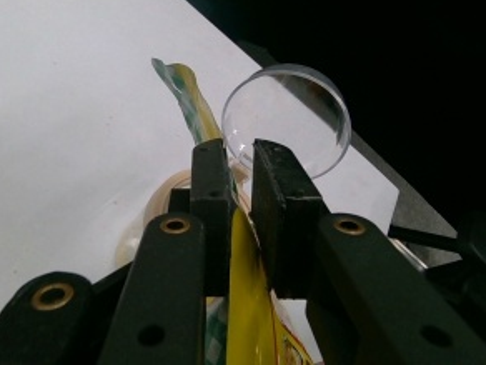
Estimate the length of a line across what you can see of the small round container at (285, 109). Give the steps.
True span: about 7.4 cm
Edges: (224, 112), (350, 125)
Apparent span = sqrt((350 - 224)^2 + (125 - 112)^2) = 127 px
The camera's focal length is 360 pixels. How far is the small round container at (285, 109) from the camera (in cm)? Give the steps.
Distance from the camera = focal length * true span / apparent span = 360 * 7.4 / 127 = 21.0 cm
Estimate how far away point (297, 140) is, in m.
0.23
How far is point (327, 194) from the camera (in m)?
0.43
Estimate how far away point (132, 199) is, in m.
0.32
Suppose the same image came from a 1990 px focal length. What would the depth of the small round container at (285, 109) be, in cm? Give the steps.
Distance from the camera = focal length * true span / apparent span = 1990 * 7.4 / 127 = 116.0 cm
